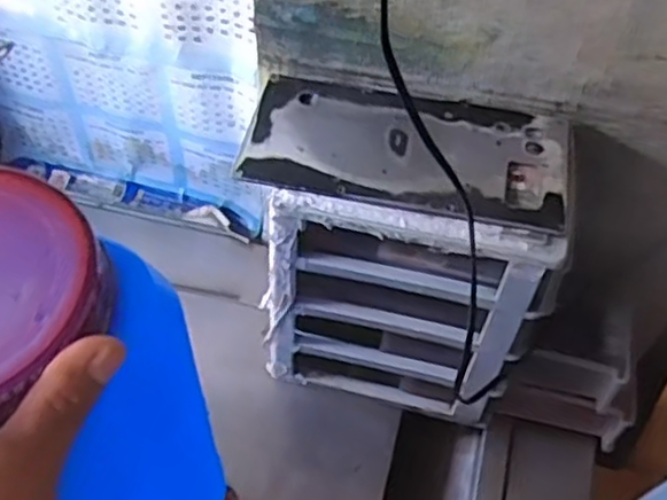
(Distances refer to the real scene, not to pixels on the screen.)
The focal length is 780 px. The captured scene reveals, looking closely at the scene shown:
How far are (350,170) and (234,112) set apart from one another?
0.718ft

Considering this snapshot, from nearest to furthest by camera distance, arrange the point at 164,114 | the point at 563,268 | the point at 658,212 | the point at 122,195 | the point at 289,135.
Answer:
the point at 563,268
the point at 289,135
the point at 658,212
the point at 164,114
the point at 122,195

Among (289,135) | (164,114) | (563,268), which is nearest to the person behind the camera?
(563,268)

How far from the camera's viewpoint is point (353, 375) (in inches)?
29.00

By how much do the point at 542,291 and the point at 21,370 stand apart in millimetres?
400

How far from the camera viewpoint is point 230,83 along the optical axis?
2.411ft

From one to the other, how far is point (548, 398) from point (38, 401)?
522 mm

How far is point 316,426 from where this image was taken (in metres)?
0.74

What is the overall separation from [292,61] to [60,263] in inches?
15.09

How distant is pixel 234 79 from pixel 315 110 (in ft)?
0.48

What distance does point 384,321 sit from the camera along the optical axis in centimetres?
64.4

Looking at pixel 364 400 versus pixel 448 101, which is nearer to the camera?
pixel 448 101

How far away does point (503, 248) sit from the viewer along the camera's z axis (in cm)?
54.6

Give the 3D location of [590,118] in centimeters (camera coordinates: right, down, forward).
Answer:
(20.7, -10.6, 63.3)

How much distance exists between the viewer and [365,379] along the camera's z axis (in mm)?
737

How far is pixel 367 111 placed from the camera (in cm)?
62.2

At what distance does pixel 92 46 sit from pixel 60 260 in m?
0.49

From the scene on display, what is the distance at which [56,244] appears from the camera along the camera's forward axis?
30.8 centimetres

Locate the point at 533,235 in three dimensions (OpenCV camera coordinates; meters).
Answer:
(0.140, -0.010, 0.548)

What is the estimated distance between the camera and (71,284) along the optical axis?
0.30 meters

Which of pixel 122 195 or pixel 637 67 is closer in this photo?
pixel 637 67

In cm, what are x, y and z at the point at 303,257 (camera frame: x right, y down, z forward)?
(-2.3, 0.6, 59.6)

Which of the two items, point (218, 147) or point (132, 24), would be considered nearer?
point (132, 24)
